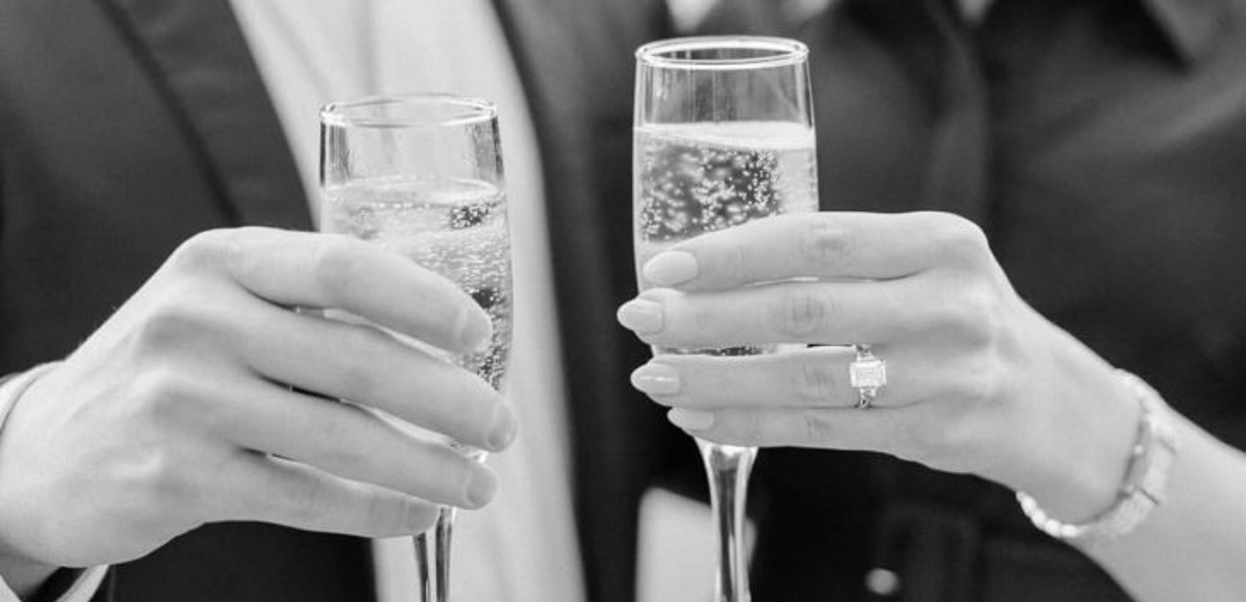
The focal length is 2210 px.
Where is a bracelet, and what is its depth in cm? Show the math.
Position in the image: (1130, 486)
Edges: (1072, 543), (1168, 418)
Size in pixels = sqrt((1168 - 1072)**2 + (543 - 418)**2) = 158 px
Real size ~ 4.6 cm
Distance from the camera = focal length * real size / size in pixels = 2210 * 4.6 / 158 = 64.3 cm
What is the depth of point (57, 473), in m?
0.540
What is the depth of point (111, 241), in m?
0.683
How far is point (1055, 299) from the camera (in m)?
0.768
